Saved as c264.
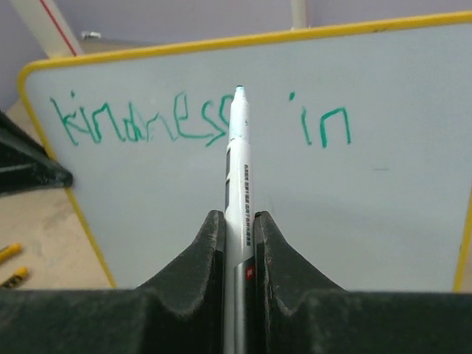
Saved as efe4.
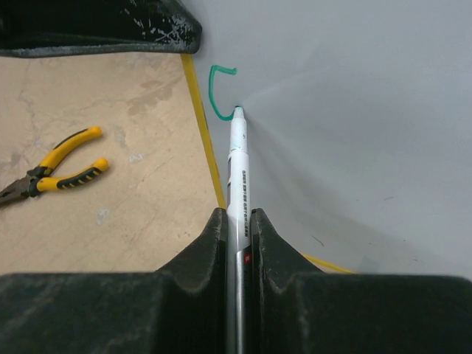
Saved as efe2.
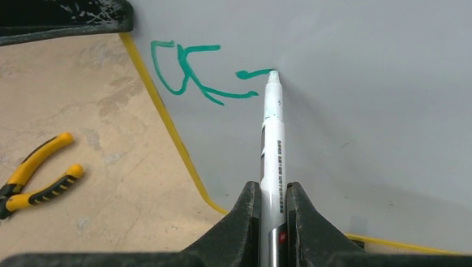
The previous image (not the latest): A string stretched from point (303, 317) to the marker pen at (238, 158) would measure 11.8 centimeters.
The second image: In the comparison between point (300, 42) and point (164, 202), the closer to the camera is point (300, 42).
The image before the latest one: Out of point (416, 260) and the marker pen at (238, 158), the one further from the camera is point (416, 260).
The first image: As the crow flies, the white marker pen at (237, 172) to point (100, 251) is 31.0 centimeters.
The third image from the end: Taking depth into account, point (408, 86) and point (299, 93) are 6.9 centimeters apart.
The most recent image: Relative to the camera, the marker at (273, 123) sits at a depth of 14.9 centimeters.
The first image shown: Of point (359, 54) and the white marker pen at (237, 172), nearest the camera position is the white marker pen at (237, 172).
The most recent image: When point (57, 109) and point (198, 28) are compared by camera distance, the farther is point (57, 109).
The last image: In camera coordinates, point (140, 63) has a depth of 19.6 centimeters.
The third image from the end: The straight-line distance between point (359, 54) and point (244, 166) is 14.2 centimeters.
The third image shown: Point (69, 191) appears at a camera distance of 37.6 centimeters.
